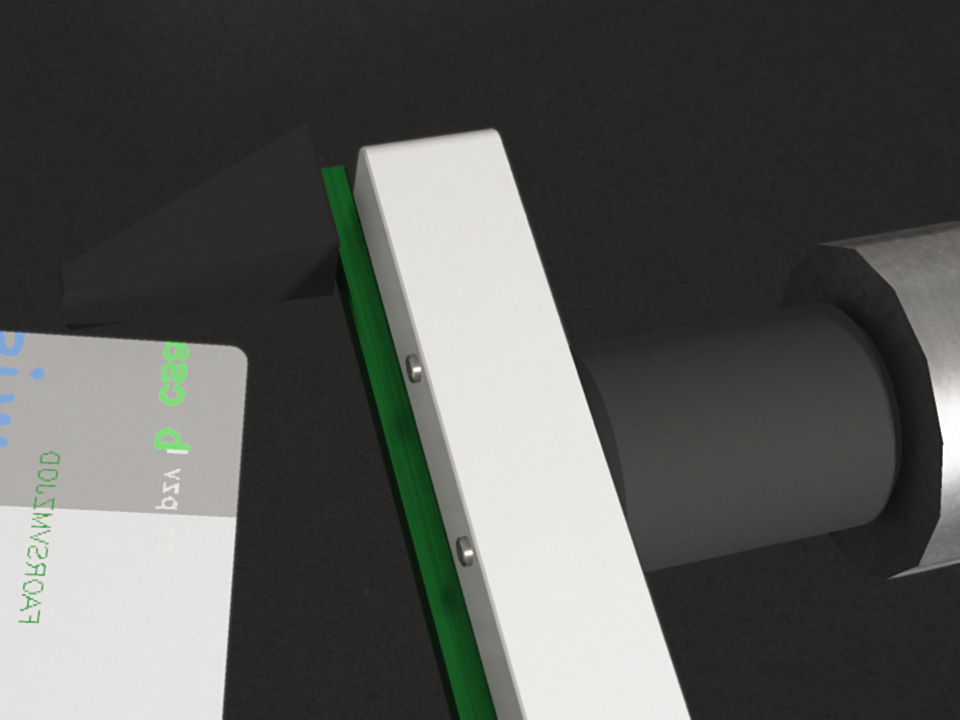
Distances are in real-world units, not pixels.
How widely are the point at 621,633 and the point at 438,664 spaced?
0.035m

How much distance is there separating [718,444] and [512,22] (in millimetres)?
1339

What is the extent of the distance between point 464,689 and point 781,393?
74 millimetres

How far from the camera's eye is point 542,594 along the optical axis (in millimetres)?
255

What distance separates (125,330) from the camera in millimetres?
1397

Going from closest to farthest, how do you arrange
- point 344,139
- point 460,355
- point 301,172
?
point 460,355, point 301,172, point 344,139

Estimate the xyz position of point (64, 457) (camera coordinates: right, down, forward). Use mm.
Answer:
(-71, 17, 276)

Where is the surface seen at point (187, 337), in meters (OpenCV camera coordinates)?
(-0.253, -0.019, 1.394)

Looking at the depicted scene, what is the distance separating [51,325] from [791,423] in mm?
1201

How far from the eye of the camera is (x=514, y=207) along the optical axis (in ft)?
0.945

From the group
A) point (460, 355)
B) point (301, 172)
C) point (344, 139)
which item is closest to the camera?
point (460, 355)

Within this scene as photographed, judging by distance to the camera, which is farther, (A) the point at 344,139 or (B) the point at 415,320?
(A) the point at 344,139

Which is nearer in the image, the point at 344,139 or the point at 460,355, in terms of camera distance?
the point at 460,355

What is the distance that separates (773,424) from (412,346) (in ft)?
0.208

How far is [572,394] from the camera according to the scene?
0.893 feet

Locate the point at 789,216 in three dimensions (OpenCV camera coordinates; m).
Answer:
(0.279, -0.129, 1.454)

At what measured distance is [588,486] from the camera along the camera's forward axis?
0.868ft

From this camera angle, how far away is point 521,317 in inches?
10.93

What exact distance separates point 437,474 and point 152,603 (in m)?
0.052

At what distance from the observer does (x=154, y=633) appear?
26.5 centimetres

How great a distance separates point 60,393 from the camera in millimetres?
282

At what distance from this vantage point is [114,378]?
0.934ft

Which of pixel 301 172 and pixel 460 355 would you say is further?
pixel 301 172
